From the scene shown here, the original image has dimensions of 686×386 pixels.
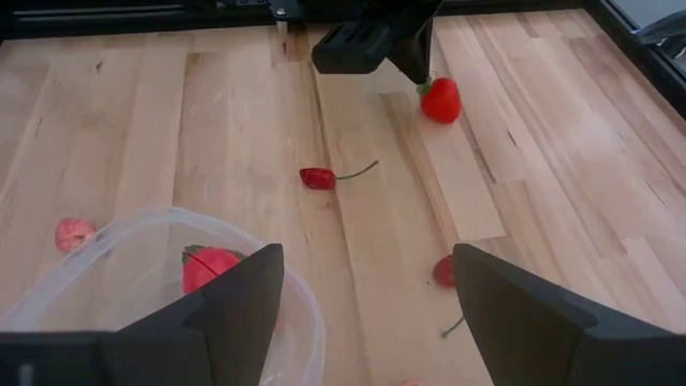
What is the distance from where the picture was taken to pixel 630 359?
0.050 meters

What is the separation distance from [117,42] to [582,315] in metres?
0.480

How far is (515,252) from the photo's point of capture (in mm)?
280

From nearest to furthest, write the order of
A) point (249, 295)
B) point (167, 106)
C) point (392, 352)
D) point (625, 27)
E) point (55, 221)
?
point (249, 295) → point (392, 352) → point (55, 221) → point (167, 106) → point (625, 27)

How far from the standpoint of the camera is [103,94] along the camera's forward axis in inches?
13.60

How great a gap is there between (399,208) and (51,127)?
0.329m

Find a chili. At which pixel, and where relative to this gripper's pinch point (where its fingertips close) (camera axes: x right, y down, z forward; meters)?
(319,176), offset (-0.028, -0.034, 0.187)

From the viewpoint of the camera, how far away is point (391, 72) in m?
0.385

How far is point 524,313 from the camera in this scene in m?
0.072

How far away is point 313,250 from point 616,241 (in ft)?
0.835

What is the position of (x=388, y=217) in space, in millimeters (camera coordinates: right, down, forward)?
(40, 18, 291)

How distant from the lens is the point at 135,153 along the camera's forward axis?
311 millimetres

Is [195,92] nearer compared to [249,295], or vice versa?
[249,295]

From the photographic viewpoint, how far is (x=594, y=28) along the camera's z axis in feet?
1.477

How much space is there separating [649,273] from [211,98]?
0.418 meters

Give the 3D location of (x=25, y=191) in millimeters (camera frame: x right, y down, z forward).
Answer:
(-262, -3, 286)

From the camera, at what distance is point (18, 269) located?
0.252m

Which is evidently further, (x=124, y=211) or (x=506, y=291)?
(x=124, y=211)
